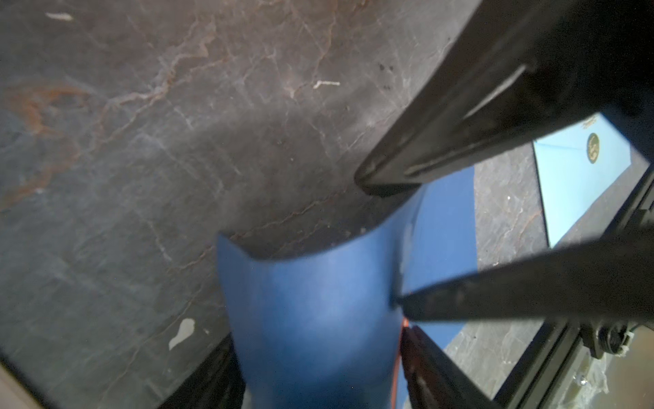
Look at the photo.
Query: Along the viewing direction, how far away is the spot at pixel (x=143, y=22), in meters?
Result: 0.076 meters.
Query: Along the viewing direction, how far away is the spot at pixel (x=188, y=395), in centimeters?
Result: Somewhere near 6.1 centimeters.
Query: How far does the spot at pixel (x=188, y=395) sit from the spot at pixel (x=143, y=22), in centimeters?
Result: Estimated: 10.9 centimeters.
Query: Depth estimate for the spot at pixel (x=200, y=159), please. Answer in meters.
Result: Somewhere near 0.086 meters.
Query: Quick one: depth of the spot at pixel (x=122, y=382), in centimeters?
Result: Estimated at 7.9 centimeters.
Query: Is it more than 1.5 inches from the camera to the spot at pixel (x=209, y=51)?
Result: Yep
